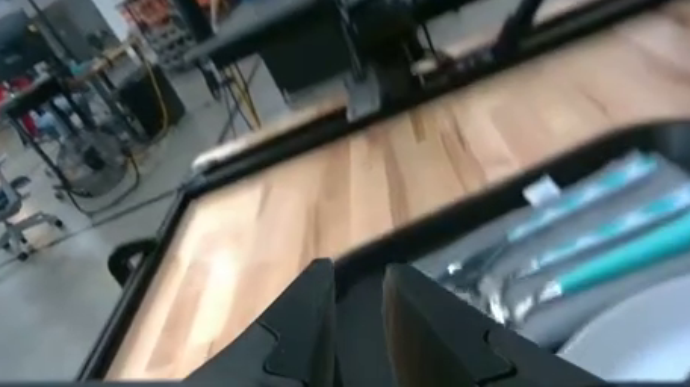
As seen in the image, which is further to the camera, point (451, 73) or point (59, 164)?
point (59, 164)

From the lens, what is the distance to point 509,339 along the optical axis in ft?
0.231

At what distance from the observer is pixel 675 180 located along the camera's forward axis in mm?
365

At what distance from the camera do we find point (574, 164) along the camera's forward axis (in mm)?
425

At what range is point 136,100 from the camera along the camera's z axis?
4187 mm

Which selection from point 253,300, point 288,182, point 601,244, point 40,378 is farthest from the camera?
point 40,378

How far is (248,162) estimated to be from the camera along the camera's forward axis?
2.477ft

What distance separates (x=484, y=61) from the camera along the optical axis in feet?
2.180

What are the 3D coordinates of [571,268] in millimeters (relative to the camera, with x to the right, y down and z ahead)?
(154, 51, 345)

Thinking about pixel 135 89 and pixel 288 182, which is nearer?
pixel 288 182

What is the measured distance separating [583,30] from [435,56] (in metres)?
0.198

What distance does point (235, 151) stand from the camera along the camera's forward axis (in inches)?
32.23

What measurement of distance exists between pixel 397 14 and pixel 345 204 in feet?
0.847

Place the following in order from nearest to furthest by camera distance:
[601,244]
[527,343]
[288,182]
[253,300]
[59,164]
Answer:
[527,343] < [601,244] < [253,300] < [288,182] < [59,164]

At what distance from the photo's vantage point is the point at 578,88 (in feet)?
1.822

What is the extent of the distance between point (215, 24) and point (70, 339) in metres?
1.946

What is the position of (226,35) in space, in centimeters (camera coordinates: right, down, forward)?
(-25.2, -33.4, 102.0)

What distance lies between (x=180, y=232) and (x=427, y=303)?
671 mm

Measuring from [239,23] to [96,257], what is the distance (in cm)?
247.0

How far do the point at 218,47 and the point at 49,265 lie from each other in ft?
9.521

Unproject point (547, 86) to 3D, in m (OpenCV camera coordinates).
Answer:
(0.236, -0.125, 0.590)

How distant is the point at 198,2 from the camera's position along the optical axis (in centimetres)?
104.7
